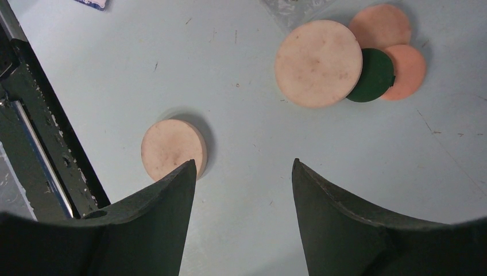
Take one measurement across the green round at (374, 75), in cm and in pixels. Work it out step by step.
True size: about 4.9 cm
Endpoints: (366, 102), (382, 51)
Apparent size = sqrt((382 - 366)^2 + (102 - 51)^2) = 53 px
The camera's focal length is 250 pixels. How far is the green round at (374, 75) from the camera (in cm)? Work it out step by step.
Distance = focal length * true size / apparent size = 250 * 4.9 / 53 = 23.1 cm
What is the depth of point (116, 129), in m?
0.346
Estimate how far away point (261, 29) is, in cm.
28.4
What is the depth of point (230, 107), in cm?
29.9
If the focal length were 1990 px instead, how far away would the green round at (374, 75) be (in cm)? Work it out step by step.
Distance = focal length * true size / apparent size = 1990 * 4.9 / 53 = 184.0 cm
